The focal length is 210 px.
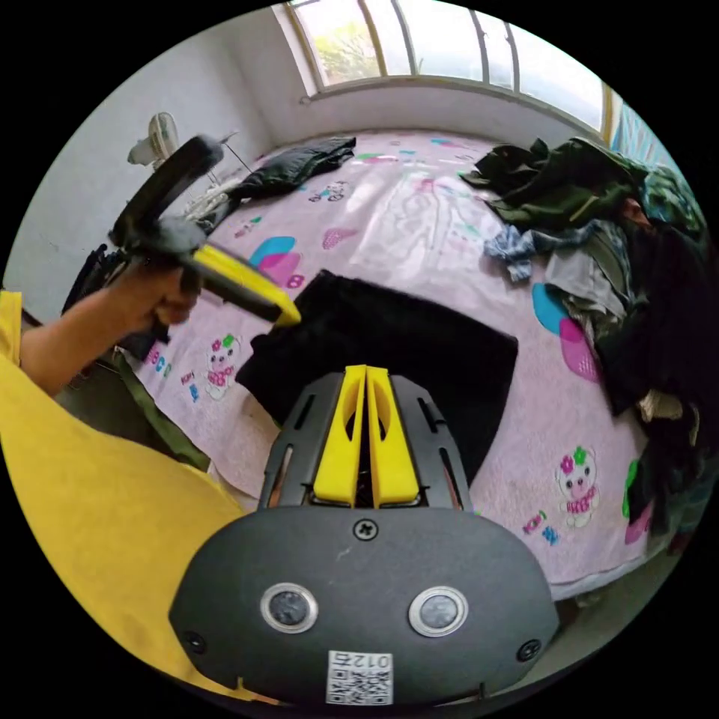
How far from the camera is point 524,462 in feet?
0.755

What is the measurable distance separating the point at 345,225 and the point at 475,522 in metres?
0.593

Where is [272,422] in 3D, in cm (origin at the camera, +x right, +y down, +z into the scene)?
(-13.8, 8.8, 30.3)

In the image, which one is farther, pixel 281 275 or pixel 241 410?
pixel 281 275

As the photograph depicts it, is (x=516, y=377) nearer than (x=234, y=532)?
No

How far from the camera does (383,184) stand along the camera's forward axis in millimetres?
543

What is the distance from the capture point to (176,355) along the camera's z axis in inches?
16.38

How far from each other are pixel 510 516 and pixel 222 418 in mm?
499

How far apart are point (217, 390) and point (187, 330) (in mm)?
246

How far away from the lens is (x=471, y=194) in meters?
0.475

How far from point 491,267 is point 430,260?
13.3 centimetres

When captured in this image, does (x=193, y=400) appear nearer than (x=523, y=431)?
No

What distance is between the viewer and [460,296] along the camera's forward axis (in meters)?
0.342

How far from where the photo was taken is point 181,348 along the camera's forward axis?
42.1 cm

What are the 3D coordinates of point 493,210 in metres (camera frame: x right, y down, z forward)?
(0.384, -0.452, 0.432)

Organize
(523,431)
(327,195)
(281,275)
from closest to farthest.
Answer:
(523,431)
(281,275)
(327,195)

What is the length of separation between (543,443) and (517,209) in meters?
0.584

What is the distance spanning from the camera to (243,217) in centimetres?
63.7

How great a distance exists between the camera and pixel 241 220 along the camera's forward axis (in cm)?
62.9

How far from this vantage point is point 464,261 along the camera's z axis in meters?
0.371

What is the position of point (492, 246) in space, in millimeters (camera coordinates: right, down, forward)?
(270, -246, 340)

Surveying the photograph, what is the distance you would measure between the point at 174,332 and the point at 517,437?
818 mm

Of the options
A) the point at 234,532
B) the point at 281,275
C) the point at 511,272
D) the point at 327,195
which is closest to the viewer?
the point at 234,532
